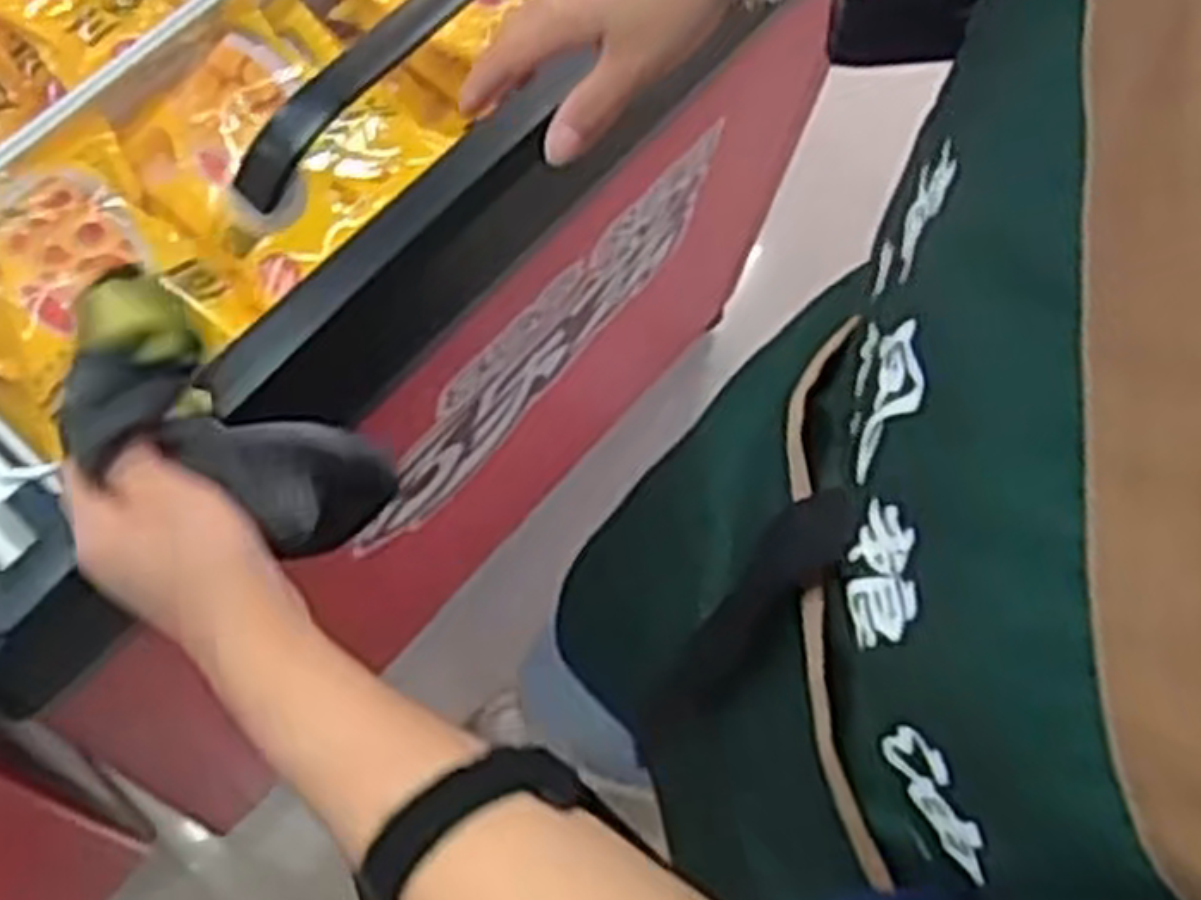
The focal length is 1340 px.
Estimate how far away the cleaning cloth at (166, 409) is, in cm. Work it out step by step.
Endpoints: (77, 303), (366, 529)
Actual size: about 17.1 cm
Size in the image = sqrt((366 - 77)^2 + (529 - 303)^2) = 367 px
Depth = focal length * actual size / size in the image = 1340 * 17.1 / 367 = 62.4 cm
